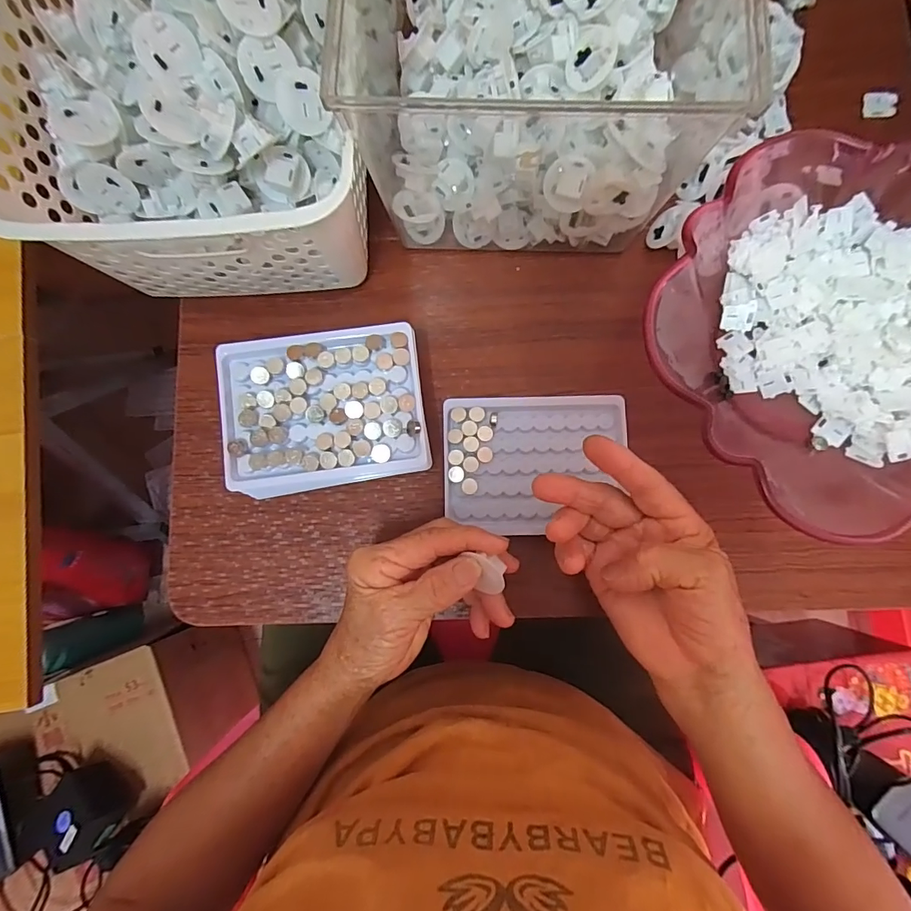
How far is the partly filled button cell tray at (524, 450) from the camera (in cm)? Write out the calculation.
Endpoints: (443, 444), (627, 444)
True size ~ 13.1 cm
Size in pixels = 627 - 443 = 184 px
Focal length ~ 460 px
Depth = focal length * true size / size in pixels = 460 * 13.1 / 184 = 32.8 cm
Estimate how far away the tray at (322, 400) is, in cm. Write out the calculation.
Endpoints: (220, 425), (422, 397)
True size ~ 13.5 cm
Size in pixels = sqrt((422 - 220)**2 + (425 - 397)**2) = 204 px
Depth = focal length * true size / size in pixels = 460 * 13.5 / 204 = 30.4 cm
